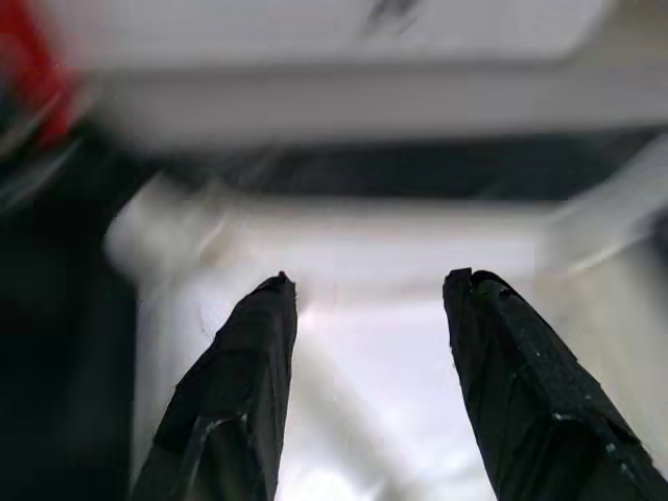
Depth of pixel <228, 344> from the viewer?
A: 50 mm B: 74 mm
B: 74 mm
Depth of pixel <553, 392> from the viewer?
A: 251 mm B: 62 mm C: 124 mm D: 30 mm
B: 62 mm
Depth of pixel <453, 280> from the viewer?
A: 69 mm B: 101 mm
B: 101 mm
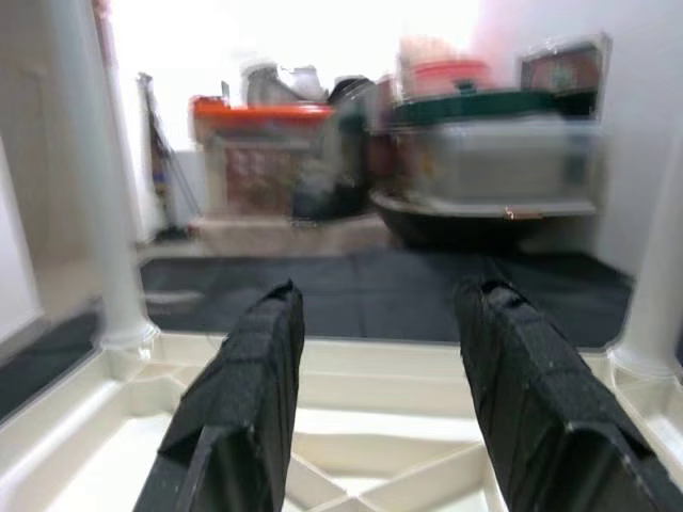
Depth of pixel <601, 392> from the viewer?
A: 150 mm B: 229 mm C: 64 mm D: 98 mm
C: 64 mm
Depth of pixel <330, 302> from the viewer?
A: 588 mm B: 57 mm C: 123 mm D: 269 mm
A: 588 mm
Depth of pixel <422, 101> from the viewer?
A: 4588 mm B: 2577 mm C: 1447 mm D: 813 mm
D: 813 mm
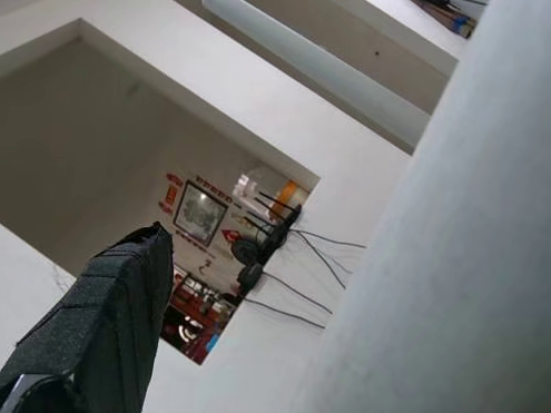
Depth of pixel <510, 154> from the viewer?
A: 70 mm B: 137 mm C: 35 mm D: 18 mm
A: 70 mm
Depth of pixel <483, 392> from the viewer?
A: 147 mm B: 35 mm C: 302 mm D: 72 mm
D: 72 mm
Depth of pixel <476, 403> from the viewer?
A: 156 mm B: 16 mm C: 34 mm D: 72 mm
D: 72 mm
